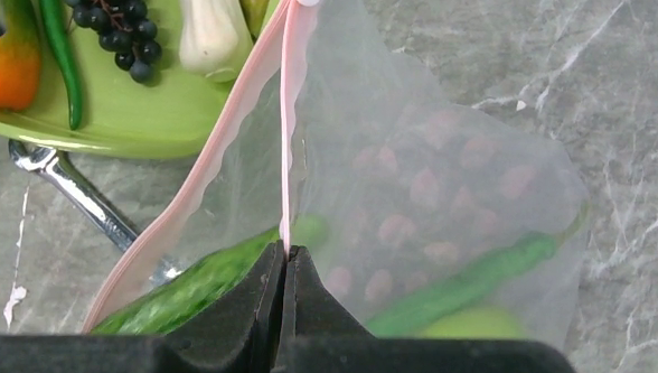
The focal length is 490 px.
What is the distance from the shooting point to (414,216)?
14.66 inches

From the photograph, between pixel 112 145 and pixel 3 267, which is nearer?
pixel 112 145

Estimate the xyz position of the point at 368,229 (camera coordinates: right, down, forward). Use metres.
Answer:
(0.029, 0.032, 0.365)

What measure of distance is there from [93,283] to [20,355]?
399 millimetres

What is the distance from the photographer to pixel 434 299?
36.3 centimetres

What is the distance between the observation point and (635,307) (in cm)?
38.1

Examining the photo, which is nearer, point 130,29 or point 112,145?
point 112,145

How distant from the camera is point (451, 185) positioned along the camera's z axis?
380 millimetres

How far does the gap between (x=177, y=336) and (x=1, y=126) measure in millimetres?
321

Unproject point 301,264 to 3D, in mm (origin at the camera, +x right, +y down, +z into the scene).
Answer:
(-7, 19, 120)

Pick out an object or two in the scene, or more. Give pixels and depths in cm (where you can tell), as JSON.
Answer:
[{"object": "silver wrench", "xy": [85, 206], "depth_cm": 39.0}, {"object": "thin green pepper", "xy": [459, 285], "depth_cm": 36.8}, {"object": "lime-green tub", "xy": [124, 122], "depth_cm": 39.5}, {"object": "clear zip-top bag", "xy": [449, 184]}, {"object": "round green fruit", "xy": [477, 322], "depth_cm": 36.2}]

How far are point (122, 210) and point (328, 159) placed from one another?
0.177 metres

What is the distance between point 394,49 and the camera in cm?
40.5

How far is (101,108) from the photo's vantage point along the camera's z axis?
0.397 m

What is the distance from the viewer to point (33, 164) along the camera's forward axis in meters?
0.392

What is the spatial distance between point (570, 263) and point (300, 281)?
0.338 meters

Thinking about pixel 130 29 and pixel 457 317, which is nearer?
pixel 457 317

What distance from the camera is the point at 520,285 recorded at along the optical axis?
0.375 m
